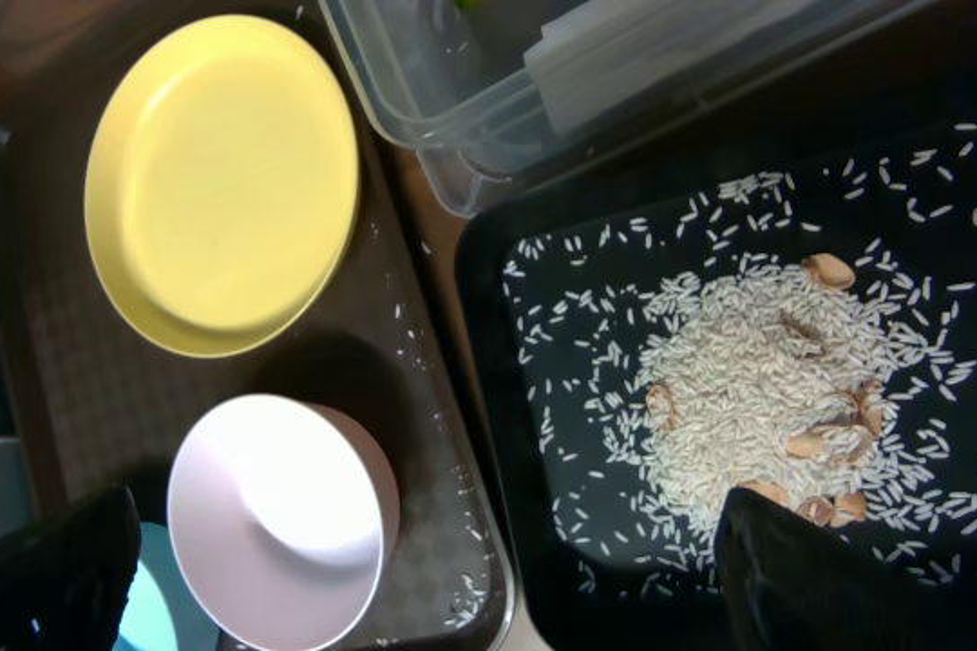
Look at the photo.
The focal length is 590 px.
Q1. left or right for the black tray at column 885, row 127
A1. right

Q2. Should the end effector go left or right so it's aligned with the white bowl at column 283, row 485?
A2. left

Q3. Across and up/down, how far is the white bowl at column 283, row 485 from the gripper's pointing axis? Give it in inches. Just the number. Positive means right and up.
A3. [-2.9, -5.4]

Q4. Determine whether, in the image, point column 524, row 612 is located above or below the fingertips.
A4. below

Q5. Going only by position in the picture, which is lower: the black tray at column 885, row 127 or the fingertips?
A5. the fingertips

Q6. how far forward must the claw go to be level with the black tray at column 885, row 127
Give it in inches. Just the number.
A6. 6.1

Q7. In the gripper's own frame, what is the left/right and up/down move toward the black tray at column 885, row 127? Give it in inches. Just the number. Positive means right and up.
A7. [6.8, 1.9]

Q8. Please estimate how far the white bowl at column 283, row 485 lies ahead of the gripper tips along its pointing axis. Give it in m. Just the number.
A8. 0.177

